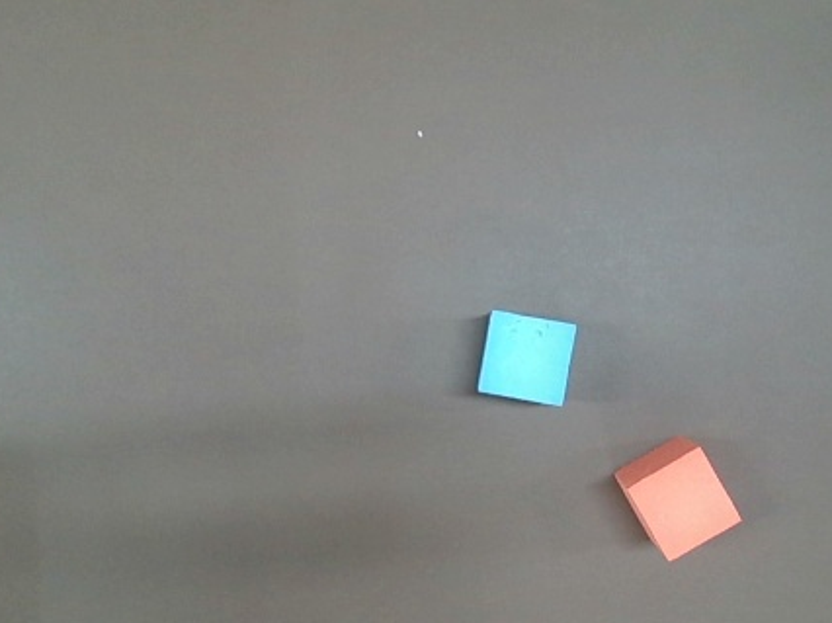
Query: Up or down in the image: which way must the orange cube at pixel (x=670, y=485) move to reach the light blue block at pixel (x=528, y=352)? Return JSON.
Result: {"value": "up"}
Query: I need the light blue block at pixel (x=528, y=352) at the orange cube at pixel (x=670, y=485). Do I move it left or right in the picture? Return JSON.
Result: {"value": "right"}
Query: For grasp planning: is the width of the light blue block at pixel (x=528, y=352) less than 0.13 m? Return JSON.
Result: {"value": true}
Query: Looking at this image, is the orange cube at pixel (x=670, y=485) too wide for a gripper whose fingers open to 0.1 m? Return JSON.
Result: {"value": false}
